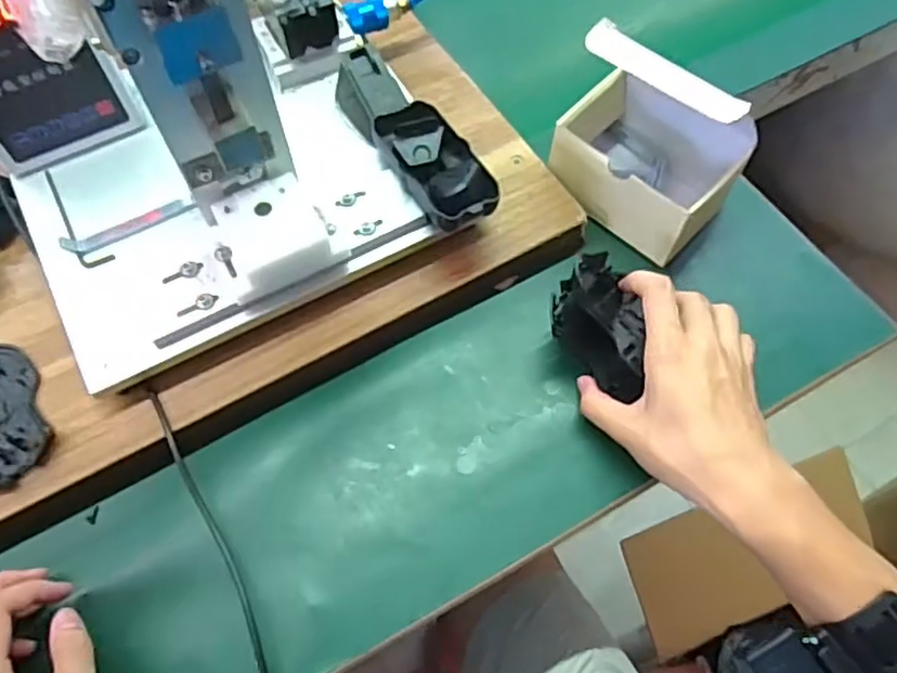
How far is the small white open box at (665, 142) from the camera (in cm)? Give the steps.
Edges: (584, 40), (758, 143)
Real size ≈ 14.7 cm
Size in the image = √((758 - 584)² + (143 - 40)²) = 202 px
Focal length ≈ 680 px
Distance from the camera = focal length × real size / size in the image = 680 × 14.7 / 202 = 49.5 cm
